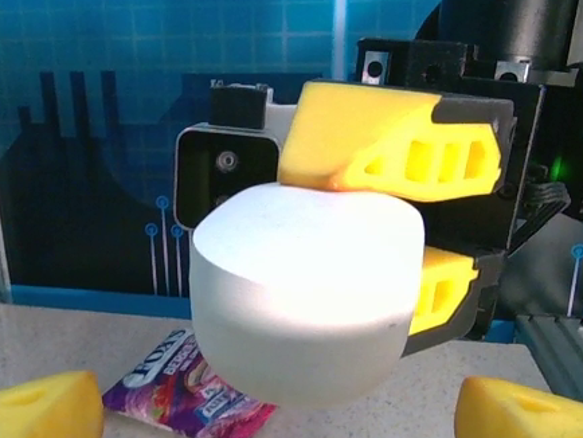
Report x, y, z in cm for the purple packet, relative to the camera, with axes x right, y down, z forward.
[-8.4, 15.5, 45.3]
